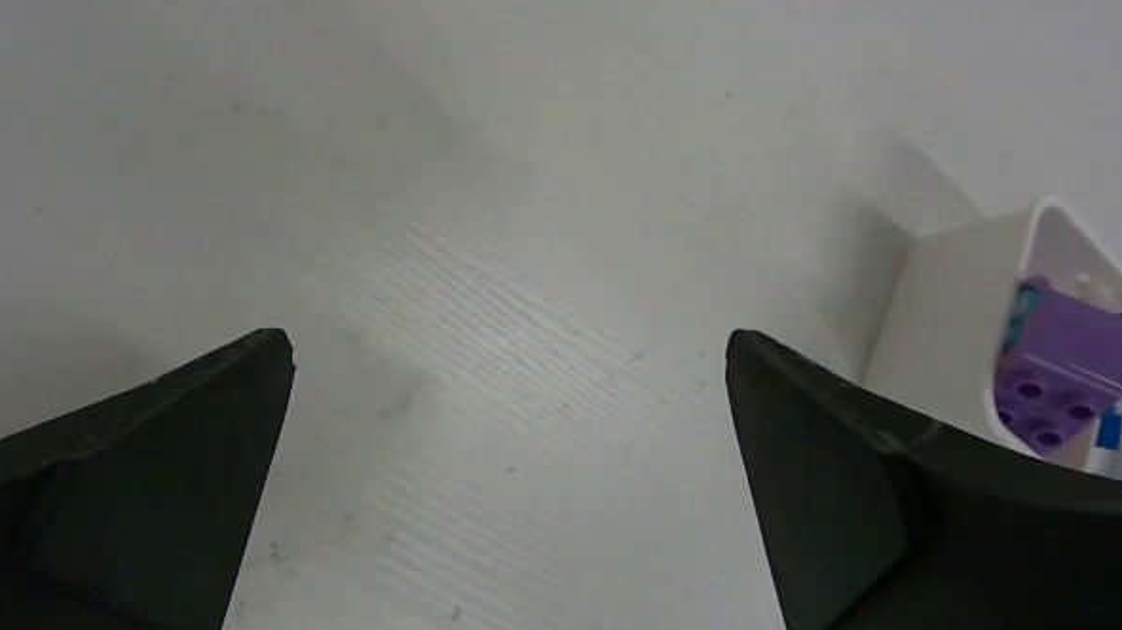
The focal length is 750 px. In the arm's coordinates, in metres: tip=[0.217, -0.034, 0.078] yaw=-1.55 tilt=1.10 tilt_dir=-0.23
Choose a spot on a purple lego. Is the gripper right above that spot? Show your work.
Purple lego: at (1071, 355)
Spot straight below the gripper: (408, 354)
Offset right in the image ≈ 0.190 m
Offset up in the image ≈ -0.001 m
Image right, in the arm's axes = (cos(yaw), sin(yaw)) = (cos(-1.55), sin(-1.55)) = (0.021, -1.000)
Image up, in the arm's axes = (-sin(yaw), cos(yaw)) = (1.000, 0.021)
Move = offset right × image right + offset up × image up = 0.190 × (0.021, -1.000) + (-0.001) × (1.000, 0.021) = (0.003, -0.190) m
Target = tip + move = (0.217, -0.034) + (0.003, -0.190) = (0.220, -0.224) m
Length of the move = √(0.003² + (-0.190)²) = 0.190 m
Lined up (within 0.02 m)? 0.190 ≥ 0.02, so no
